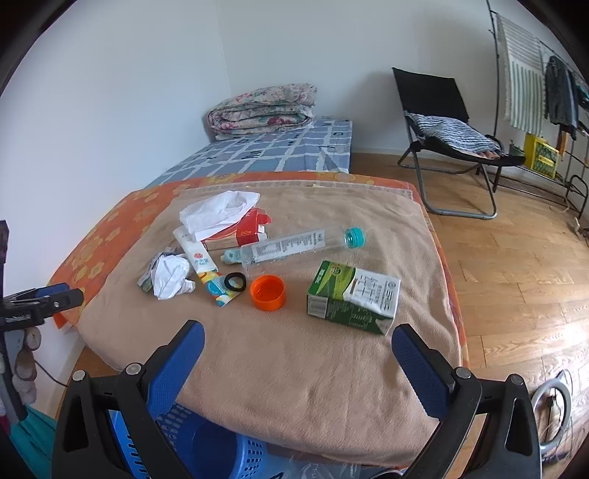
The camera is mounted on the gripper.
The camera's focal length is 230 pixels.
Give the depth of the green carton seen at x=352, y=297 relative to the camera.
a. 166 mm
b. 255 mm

b

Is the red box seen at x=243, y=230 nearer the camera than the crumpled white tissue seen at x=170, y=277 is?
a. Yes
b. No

b

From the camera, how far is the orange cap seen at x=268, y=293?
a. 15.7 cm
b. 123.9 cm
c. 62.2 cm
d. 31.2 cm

d

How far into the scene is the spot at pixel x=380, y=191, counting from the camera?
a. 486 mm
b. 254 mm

a

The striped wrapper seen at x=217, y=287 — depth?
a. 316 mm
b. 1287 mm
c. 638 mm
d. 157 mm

a

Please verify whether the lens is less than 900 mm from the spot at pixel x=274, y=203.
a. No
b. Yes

b

